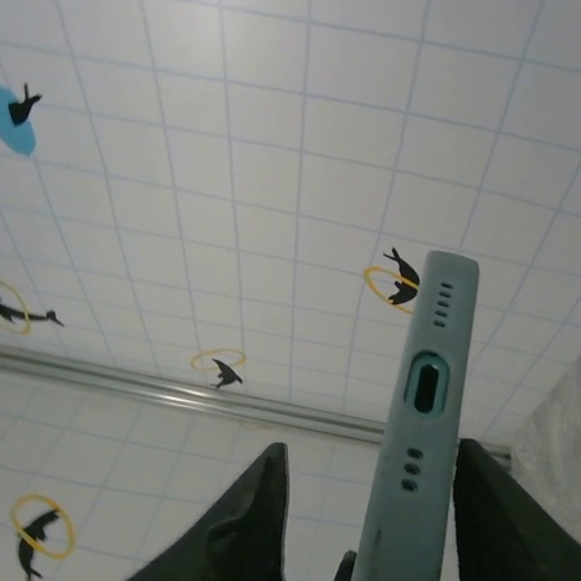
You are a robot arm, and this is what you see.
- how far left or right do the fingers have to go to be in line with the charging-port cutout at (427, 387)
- 1.0 centimetres to the right
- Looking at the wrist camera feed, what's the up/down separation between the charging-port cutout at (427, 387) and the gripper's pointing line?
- 1.7 centimetres up
